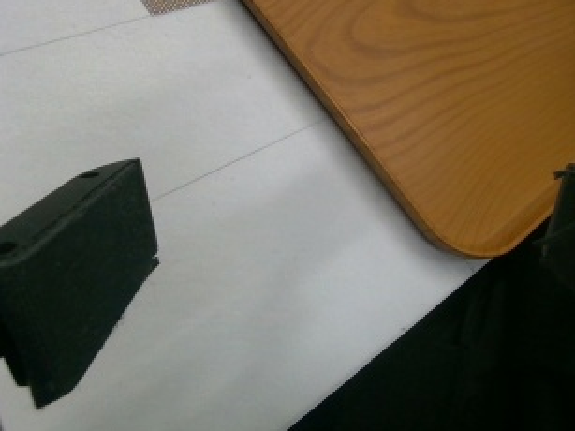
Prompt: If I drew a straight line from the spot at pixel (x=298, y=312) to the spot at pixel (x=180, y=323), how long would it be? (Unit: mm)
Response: ~47 mm

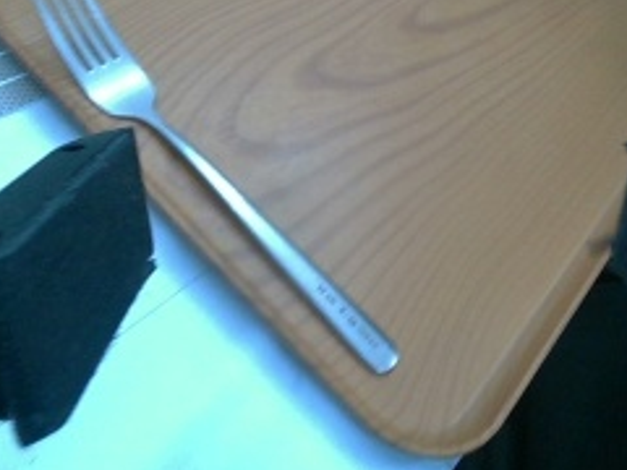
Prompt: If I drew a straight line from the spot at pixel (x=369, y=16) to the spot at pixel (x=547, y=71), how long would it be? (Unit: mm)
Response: ~105 mm

